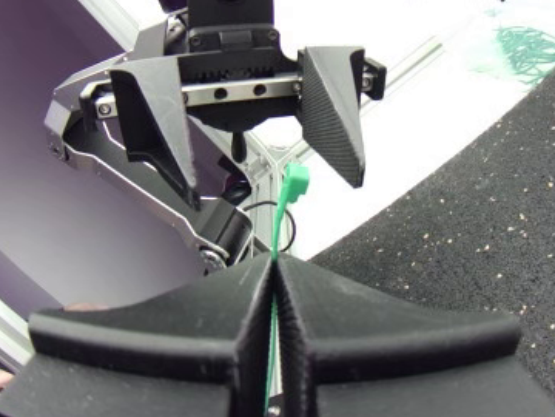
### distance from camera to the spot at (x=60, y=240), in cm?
139.7 cm

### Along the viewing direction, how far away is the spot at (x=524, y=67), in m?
0.389 m

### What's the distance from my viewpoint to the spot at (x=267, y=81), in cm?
16.9 cm

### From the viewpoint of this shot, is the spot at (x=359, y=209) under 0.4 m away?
no

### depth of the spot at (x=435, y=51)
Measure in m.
0.683 m

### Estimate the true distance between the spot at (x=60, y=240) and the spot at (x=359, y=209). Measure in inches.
56.0 in

